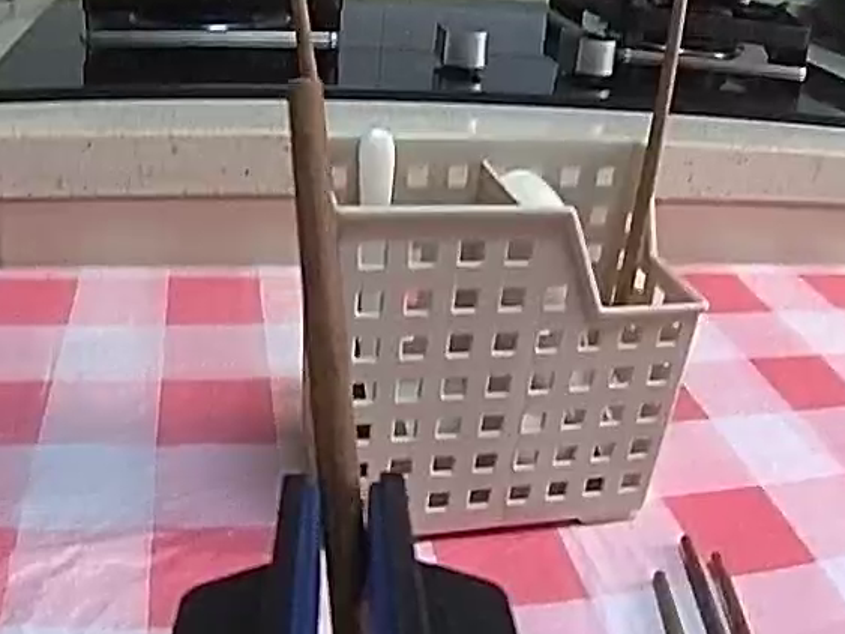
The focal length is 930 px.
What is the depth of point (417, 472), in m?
0.349
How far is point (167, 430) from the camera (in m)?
0.428
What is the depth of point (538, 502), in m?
0.366
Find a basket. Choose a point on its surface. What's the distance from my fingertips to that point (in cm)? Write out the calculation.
Where the fingertips would meet: pixel (343, 520), depth ≈ 13.1 cm
Basket: pixel (518, 398), depth ≈ 33.9 cm
Forward = object depth - fingertip depth = 33.9 - 13.1 = 20.8 cm
Right of the fingertips ≈ 6.5 cm
Down from the fingertips ≈ 1.0 cm
Straight-line distance = sqrt(forward^2 + right^2 + down^2) = sqrt(20.8^2 + 6.5^2 + 1.0^2) = 21.8 cm
